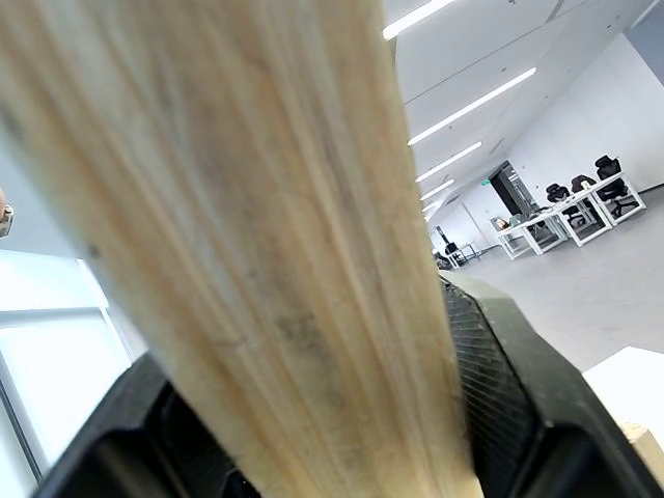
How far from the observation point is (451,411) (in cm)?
6.0

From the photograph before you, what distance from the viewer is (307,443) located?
60 millimetres

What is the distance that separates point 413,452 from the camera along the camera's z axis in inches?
2.46

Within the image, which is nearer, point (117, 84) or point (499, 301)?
point (117, 84)

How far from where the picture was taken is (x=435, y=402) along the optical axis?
0.059 metres

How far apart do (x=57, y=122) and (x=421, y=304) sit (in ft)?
0.185

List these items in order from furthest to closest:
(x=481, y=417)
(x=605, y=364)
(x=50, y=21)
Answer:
1. (x=605, y=364)
2. (x=481, y=417)
3. (x=50, y=21)

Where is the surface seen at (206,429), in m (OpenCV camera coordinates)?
(-0.025, 0.031, 0.058)

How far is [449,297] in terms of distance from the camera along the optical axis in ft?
0.243

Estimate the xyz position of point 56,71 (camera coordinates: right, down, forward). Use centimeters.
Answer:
(-3.5, -2.4, 3.8)

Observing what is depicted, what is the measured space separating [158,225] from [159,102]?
0.016 m

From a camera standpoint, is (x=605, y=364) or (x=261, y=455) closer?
(x=261, y=455)

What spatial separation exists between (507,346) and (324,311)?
0.034 metres

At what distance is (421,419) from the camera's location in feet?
0.196

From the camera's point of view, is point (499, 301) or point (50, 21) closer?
point (50, 21)

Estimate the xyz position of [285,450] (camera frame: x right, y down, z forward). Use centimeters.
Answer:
(-1.1, 3.6, 6.0)

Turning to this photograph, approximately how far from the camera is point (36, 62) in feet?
0.123

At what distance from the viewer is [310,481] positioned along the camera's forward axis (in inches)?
2.50

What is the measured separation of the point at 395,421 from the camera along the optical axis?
0.060m

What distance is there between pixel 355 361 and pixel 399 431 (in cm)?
1.8

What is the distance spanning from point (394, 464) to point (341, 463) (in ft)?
0.035

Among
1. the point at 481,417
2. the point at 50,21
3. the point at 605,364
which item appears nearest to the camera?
the point at 50,21
